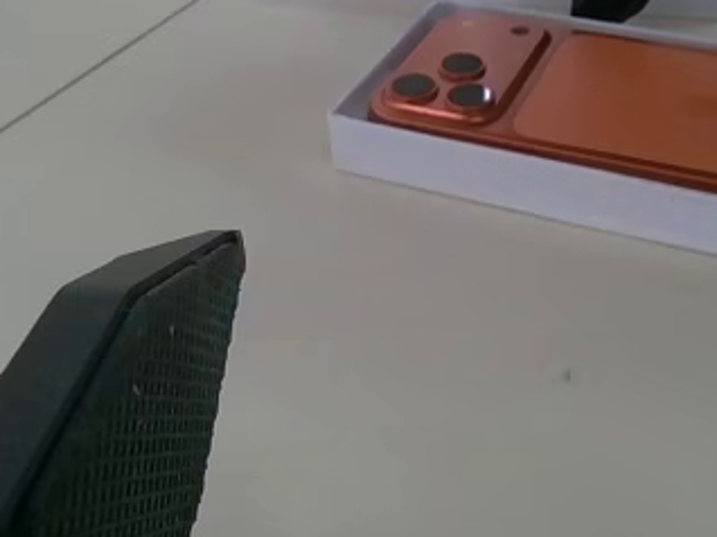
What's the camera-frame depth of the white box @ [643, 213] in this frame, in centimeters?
25 centimeters

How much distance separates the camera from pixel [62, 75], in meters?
0.35 meters

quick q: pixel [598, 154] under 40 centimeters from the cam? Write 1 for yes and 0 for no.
1

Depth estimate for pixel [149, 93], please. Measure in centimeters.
34 centimeters

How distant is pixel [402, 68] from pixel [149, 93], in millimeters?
103 millimeters

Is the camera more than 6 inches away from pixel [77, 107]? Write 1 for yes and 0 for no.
1

